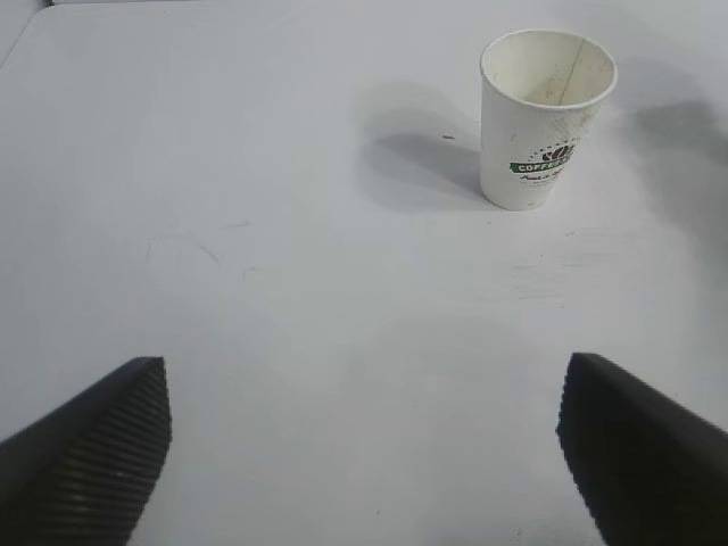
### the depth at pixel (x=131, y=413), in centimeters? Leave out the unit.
10.6

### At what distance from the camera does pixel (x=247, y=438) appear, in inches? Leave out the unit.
14.3

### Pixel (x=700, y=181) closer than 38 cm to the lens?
No.

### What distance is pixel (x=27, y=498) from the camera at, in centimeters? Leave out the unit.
7.5

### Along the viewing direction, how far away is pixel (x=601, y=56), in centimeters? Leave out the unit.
39.7

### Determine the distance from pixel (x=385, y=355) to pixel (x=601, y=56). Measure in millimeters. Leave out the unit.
248

